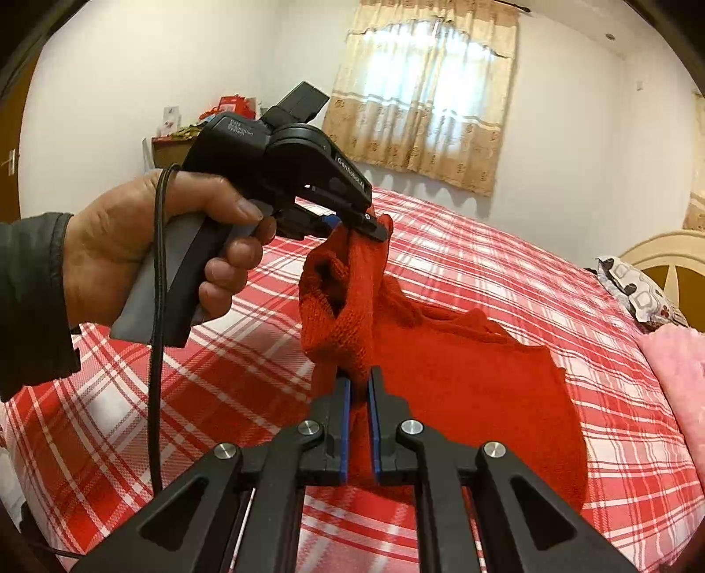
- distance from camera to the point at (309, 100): 158 millimeters.
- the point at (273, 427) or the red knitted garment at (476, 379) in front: The point at (273, 427).
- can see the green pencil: No.
